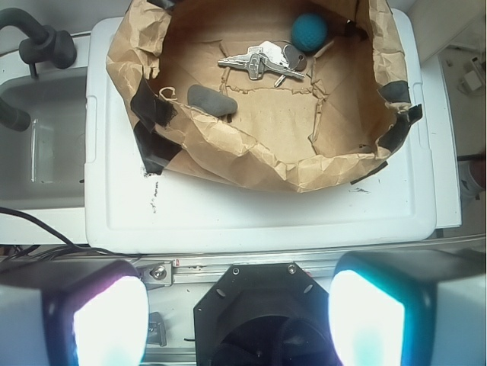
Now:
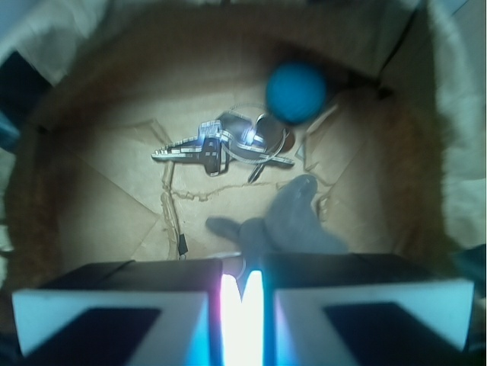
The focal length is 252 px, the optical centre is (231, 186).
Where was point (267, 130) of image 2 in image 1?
[290, 54]
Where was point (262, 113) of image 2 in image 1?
[288, 44]
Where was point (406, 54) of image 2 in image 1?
[363, 1]
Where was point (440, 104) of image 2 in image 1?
[371, 17]
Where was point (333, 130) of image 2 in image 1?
[332, 62]
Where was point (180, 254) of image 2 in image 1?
[227, 122]
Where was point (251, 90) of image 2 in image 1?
[282, 32]
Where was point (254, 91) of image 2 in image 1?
[284, 33]
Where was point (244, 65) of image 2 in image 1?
[280, 16]
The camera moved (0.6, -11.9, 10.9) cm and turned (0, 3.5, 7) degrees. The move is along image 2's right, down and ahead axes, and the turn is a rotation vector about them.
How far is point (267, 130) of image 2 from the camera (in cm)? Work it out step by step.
Match in image 1: (290, 54)
Lens distortion: small
Corrected for the turn = (290, 54) rotated by (0, -3.5, -7) degrees = (258, 50)
Parallax in y = 50 - 130 = -80 px
Pixels from centre = 50 - 186 = -136 px
Depth = (focal length * move down - pixels from centre * move ahead) / parallax = (252 * (-11.9) - (-136) * 10.9) / (-80) = (-2998.8 - (-1482.4)) / (-80) = -1516.4 / (-80) = 19.0 cm
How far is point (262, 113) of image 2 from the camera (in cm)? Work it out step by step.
Match in image 1: (288, 44)
Lens distortion: small
Corrected for the turn = (288, 44) rotated by (0, -3.5, -7) degrees = (255, 40)
Parallax in y = 40 - 113 = -73 px
Pixels from centre = 40 - 186 = -146 px
Depth = (focal length * move down - pixels from centre * move ahead) / parallax = (252 * (-11.9) - (-146) * 10.9) / (-73) = (-2998.8 - (-1591.4)) / (-73) = -1407.4 / (-73) = 19.3 cm
